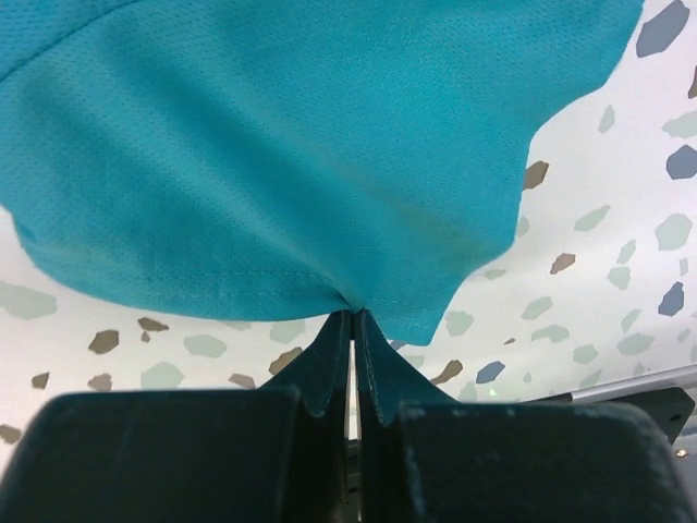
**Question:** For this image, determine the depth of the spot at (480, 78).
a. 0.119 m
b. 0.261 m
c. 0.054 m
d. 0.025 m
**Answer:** a.

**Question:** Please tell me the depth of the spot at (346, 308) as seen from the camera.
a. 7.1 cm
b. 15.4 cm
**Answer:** b.

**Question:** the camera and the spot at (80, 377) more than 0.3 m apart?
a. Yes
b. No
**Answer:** b.

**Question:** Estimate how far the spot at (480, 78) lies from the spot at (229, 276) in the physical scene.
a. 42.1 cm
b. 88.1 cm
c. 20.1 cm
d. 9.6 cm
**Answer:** d.

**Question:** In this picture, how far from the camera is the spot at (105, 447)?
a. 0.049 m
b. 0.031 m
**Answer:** b.

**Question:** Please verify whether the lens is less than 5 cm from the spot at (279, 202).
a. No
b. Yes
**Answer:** a.

